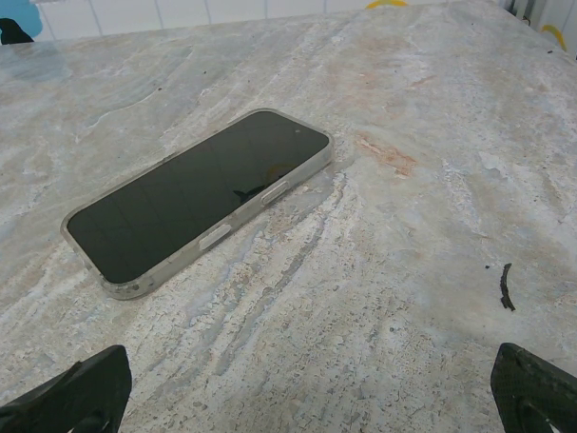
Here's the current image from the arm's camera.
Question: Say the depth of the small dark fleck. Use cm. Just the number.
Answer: 16.1

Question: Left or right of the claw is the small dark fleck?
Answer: right

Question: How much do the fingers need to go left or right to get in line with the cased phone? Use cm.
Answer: 5.9 to the left

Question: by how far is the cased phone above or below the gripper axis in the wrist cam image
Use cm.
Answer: 0.1 up

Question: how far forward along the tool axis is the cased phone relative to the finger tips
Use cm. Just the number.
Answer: 11.8

